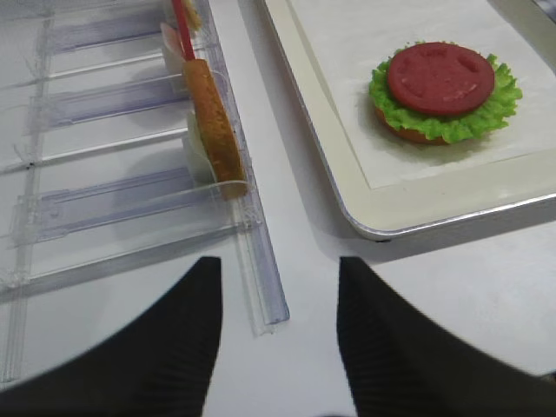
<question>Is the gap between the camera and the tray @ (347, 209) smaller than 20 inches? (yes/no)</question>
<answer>yes</answer>
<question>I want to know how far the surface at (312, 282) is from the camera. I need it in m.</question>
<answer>about 0.302 meters</answer>
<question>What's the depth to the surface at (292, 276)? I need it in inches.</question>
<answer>about 12.0 inches</answer>
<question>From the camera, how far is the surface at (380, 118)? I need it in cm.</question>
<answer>about 35.5 centimeters</answer>
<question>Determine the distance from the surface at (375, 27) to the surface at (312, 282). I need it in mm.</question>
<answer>about 276 millimeters</answer>
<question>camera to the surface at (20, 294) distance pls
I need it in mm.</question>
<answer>about 297 millimeters</answer>
